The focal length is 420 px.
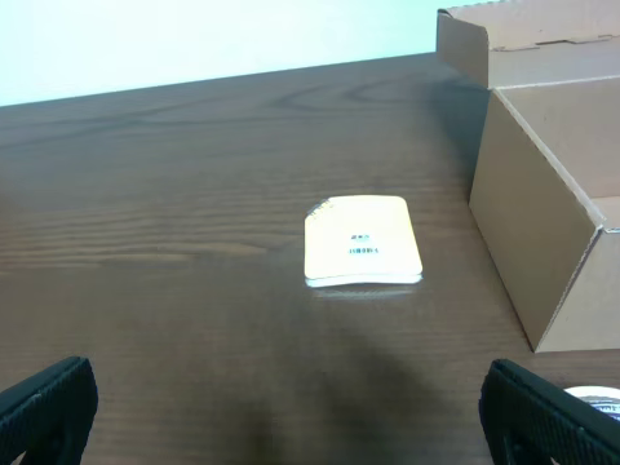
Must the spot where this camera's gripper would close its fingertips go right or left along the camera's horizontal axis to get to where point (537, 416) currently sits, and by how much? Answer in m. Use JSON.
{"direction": "right", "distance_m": 0.047}

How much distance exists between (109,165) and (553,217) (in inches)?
16.18

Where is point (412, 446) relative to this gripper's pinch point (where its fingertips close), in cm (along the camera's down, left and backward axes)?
(7.5, -5.8, -12.0)

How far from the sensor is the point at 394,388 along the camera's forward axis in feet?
0.783

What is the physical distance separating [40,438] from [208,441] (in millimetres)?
168

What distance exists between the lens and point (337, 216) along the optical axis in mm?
323

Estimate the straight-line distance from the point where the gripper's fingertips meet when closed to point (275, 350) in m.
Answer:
0.172

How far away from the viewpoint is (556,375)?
0.778 feet

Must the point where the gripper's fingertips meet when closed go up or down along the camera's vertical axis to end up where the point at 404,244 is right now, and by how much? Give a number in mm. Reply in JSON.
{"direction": "up", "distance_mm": 25}

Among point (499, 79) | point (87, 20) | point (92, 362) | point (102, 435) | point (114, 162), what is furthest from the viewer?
point (87, 20)

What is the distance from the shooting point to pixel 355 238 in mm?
305

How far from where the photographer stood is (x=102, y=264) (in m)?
0.331

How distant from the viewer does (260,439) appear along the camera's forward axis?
8.76 inches

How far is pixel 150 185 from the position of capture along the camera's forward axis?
0.405m

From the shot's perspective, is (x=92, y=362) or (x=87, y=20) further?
(x=87, y=20)

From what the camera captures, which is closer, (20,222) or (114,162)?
(20,222)

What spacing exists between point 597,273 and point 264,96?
425 millimetres

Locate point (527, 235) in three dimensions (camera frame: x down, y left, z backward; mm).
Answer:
(2, -122, -243)

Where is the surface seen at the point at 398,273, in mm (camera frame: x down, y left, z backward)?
(27, -59, -286)

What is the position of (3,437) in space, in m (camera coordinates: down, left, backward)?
(0.033, 0.049, -0.064)

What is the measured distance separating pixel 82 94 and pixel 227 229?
0.405 metres

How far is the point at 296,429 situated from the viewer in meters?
0.225

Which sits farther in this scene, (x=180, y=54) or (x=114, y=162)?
(x=180, y=54)

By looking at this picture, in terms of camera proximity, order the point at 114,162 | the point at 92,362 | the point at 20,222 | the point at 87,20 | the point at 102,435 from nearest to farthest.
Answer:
1. the point at 102,435
2. the point at 92,362
3. the point at 20,222
4. the point at 114,162
5. the point at 87,20

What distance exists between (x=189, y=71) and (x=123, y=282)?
36.9 centimetres

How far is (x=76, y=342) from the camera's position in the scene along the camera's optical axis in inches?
10.90

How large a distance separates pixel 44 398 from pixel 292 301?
21.8cm
